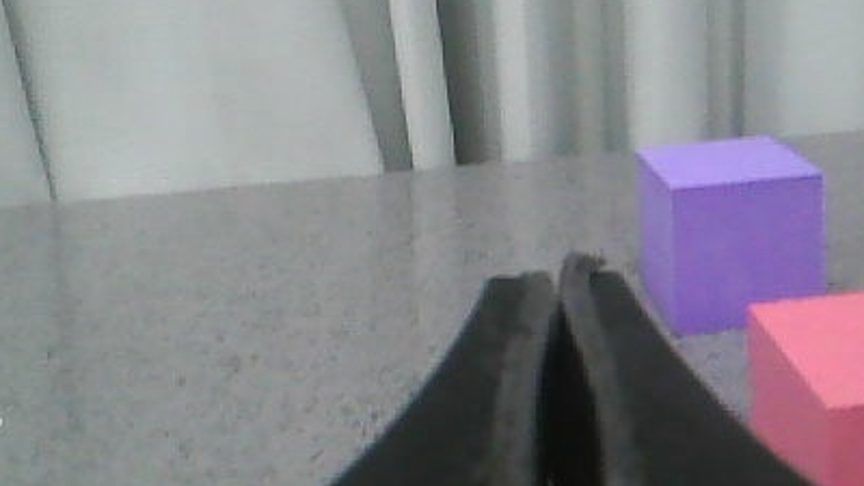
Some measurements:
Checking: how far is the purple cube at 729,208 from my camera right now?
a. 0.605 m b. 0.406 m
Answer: b
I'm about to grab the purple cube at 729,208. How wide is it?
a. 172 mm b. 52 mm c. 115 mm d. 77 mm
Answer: d
